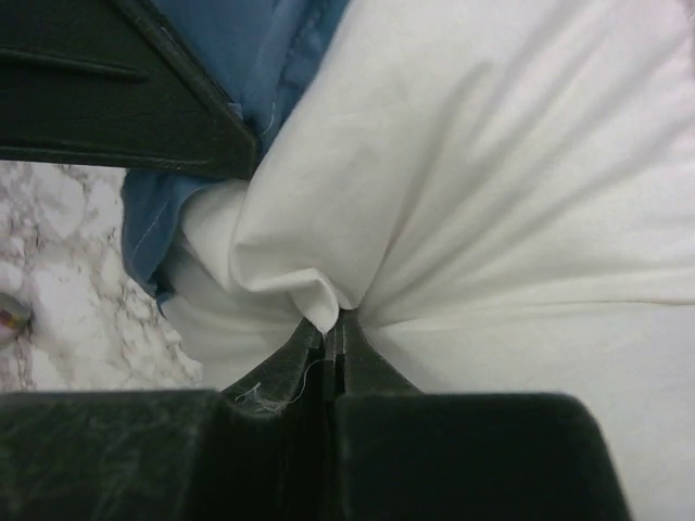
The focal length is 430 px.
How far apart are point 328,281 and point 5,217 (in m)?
0.499

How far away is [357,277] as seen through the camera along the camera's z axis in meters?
0.148

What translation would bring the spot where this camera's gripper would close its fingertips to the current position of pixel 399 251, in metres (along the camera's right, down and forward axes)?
(0.024, -0.022, 0.003)

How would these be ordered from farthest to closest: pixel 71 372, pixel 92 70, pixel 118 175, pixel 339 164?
pixel 118 175 > pixel 71 372 > pixel 339 164 > pixel 92 70

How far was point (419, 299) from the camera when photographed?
0.158 meters

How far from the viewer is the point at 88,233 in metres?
0.446

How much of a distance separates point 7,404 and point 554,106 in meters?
0.180

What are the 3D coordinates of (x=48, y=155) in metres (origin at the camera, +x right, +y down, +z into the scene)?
(-0.078, -0.028, 0.109)

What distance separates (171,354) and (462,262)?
1.042ft

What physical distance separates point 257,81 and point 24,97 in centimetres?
6.2

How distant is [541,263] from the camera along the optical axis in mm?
161

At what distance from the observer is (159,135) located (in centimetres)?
11.8

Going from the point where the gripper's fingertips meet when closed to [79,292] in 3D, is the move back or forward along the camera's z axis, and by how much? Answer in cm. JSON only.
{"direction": "forward", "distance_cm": 27.1}

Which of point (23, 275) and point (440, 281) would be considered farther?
point (23, 275)

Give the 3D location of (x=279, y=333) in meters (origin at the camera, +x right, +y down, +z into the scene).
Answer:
(-0.024, 0.025, 0.149)

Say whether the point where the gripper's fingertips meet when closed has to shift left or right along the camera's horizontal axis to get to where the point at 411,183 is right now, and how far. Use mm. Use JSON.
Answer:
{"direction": "right", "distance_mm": 28}

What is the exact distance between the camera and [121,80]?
0.111 m

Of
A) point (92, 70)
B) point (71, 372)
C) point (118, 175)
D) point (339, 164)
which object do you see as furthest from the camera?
point (118, 175)

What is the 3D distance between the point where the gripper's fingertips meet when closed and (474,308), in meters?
0.055

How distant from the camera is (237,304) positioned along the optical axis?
0.147 m

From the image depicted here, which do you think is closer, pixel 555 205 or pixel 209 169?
pixel 209 169

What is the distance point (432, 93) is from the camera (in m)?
0.143

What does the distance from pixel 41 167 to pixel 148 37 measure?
492 millimetres

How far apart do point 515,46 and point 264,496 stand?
166 mm

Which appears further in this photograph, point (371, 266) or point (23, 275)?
point (23, 275)

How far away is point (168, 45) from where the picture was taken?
0.361ft

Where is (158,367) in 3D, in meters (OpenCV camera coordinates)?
(-0.172, 0.094, 0.382)
